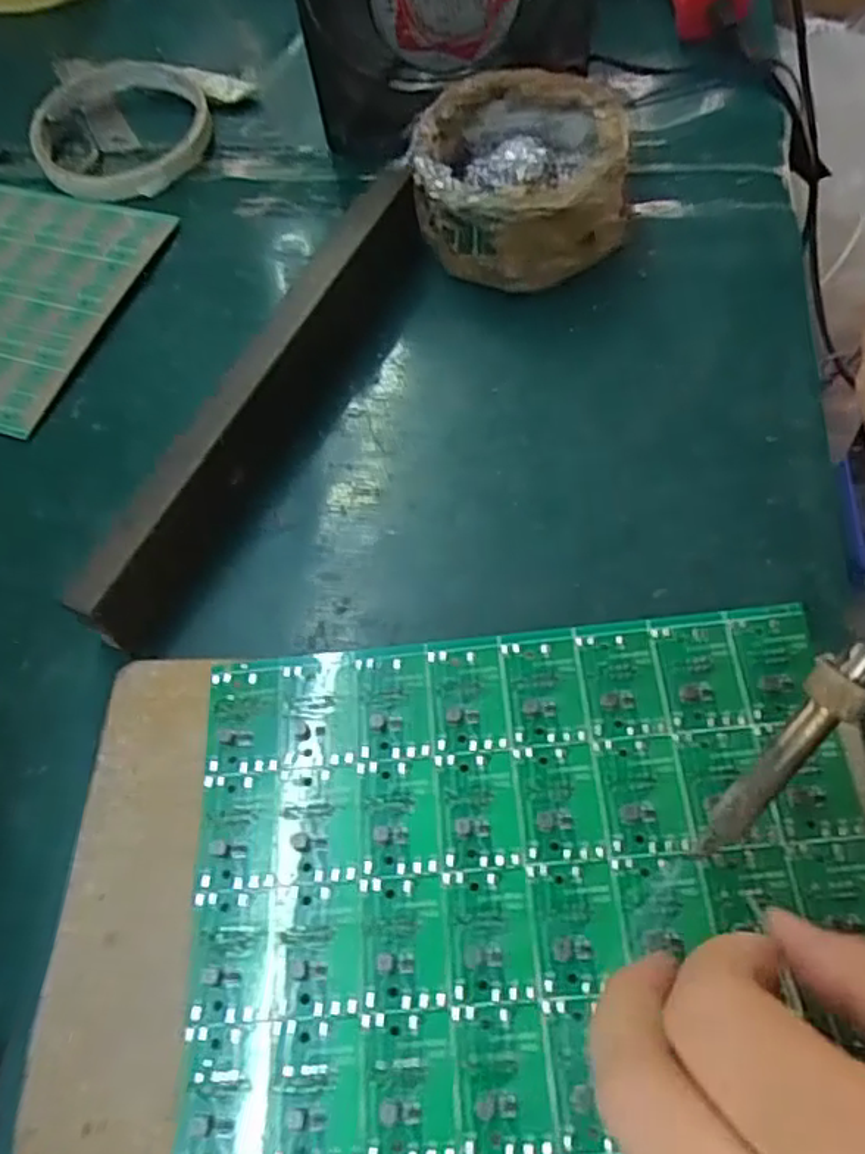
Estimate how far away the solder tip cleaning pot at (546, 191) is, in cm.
33.3
